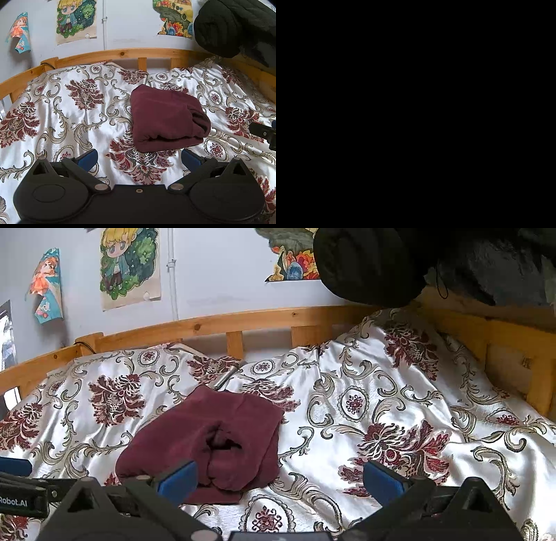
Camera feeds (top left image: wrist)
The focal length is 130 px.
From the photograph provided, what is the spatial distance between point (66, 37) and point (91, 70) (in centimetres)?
31.8

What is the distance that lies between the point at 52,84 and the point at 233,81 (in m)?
0.760

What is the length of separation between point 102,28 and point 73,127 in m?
0.597

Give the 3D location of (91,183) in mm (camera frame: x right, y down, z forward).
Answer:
(-27, 36, 61)

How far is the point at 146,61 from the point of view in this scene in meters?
0.668

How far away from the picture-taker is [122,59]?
64.5 cm

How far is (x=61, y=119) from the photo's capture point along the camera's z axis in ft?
1.090

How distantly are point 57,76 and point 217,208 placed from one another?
1.893 ft

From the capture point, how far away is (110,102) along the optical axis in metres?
0.467

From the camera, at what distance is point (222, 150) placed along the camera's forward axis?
0.909ft

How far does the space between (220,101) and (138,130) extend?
39.3cm

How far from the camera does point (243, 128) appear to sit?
1.061ft

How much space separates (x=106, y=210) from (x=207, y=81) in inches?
24.55

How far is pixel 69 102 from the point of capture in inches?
15.11

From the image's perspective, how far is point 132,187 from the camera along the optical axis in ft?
0.199

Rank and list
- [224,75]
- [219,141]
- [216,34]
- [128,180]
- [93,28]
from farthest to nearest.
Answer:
[93,28] > [224,75] > [216,34] > [219,141] > [128,180]

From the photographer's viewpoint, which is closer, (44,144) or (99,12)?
(44,144)

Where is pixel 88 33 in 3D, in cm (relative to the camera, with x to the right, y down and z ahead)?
(-29.3, -48.8, 57.1)

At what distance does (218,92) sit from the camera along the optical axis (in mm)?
476

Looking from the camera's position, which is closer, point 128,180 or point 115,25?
point 128,180

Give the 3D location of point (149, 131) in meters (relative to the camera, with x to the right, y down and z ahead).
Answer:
(0.022, 0.027, 0.266)

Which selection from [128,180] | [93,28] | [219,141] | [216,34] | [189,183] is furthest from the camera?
[93,28]

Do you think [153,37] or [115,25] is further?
[153,37]
